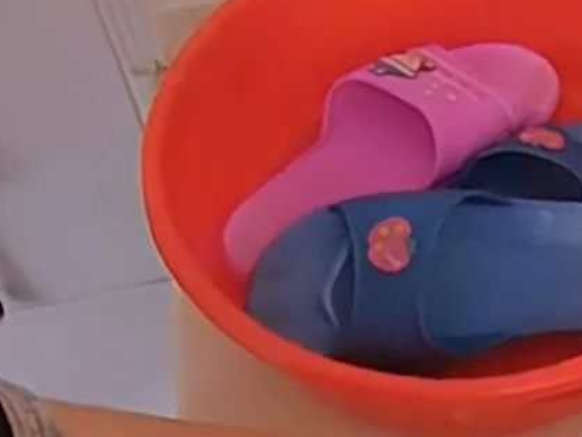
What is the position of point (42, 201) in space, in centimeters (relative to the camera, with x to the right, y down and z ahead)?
(-19.1, -1.4, 87.3)

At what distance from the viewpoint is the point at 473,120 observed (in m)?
0.622

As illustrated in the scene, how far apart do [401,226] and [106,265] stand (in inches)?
17.30

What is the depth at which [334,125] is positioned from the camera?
0.647 m

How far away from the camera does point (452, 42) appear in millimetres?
690

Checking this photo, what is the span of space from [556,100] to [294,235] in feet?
0.696

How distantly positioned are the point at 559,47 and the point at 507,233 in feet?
0.574

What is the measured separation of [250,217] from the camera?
633mm

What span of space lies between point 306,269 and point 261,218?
0.081 meters

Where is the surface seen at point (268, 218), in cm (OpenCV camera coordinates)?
(-1.2, 0.0, 63.7)

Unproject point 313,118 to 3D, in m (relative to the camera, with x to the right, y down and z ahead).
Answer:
(0.015, -0.062, 0.654)

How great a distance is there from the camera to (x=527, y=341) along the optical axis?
0.550 meters

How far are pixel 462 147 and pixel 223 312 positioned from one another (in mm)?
192

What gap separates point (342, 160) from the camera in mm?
636

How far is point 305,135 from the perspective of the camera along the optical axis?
25.64 inches

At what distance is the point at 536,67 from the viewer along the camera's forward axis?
656 mm

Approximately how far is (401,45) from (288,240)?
0.603 ft

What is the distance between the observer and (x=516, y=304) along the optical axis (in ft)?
1.824
